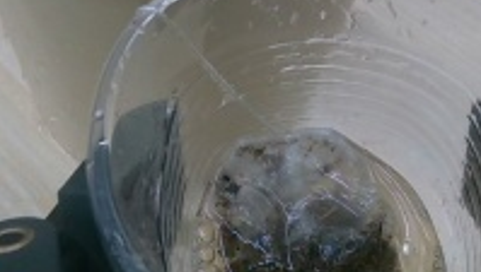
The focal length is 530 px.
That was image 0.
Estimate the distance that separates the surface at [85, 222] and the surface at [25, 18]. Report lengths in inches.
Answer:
4
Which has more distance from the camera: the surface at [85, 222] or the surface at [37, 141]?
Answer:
surface at [37, 141]
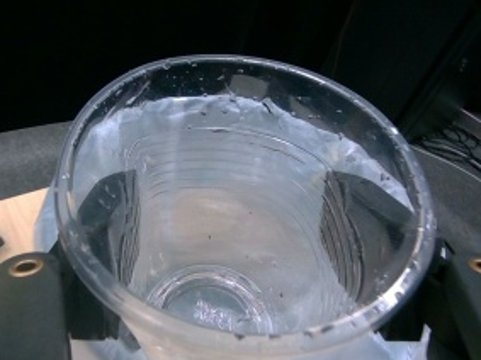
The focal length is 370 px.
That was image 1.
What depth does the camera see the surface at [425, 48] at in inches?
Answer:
56
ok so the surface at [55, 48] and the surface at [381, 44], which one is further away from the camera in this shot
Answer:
surface at [381, 44]
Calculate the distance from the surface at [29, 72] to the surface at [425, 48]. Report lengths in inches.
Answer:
56
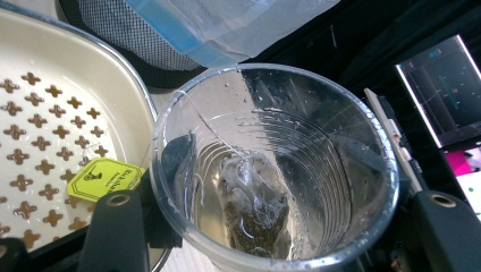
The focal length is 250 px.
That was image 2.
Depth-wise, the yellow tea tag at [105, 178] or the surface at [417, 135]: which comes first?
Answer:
yellow tea tag at [105, 178]
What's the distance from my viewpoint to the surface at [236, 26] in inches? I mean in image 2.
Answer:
8
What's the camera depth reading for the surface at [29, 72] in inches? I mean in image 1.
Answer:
46
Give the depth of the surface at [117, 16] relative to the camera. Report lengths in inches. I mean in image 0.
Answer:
5
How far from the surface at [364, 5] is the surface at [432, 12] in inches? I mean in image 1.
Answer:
9
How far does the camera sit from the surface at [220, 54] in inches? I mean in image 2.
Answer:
10
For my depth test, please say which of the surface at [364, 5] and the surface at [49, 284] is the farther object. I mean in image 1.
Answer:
surface at [364, 5]
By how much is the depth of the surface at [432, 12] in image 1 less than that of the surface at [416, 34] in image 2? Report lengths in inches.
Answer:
11
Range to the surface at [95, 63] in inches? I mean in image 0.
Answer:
6
